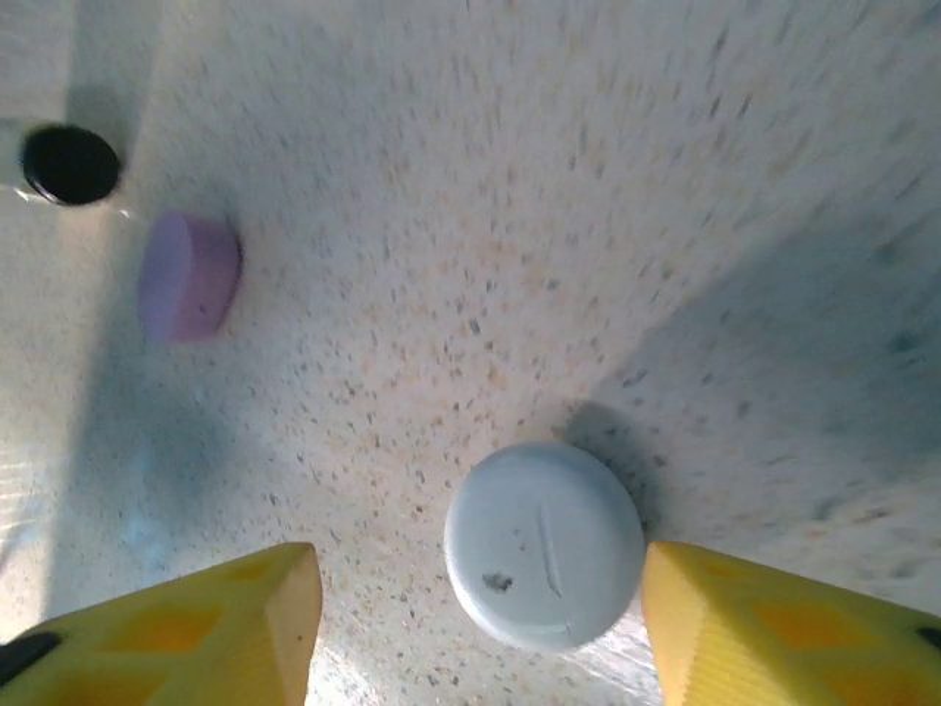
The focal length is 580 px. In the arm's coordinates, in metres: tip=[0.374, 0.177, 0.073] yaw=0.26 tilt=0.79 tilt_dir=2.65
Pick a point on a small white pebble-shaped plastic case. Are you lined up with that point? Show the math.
Small white pebble-shaped plastic case: at (544, 546)
Where the gripper would land if lowered straight down: (596, 520)
Error right in the image ≈ -0.011 m
Error up in the image ≈ -0.006 m
Image right, in the arm's axes = (cos(yaw), sin(yaw)) = (cos(0.26), sin(0.26)) = (0.966, 0.257)
Image up, in the arm's axes = (-sin(yaw), cos(yaw)) = (-0.257, 0.966)
Move = error right × image right + error up × image up = -0.011 × (0.966, 0.257) + (-0.006) × (-0.257, 0.966) = (-0.009, -0.009) m
New position = tip + move = (0.374, 0.177) + (-0.009, -0.009) = (0.365, 0.168) m
Length of the move = √((-0.009)² + (-0.009)²) = 0.013 m
Lined up (within 0.02 m)? 0.013 < 0.02, so yes
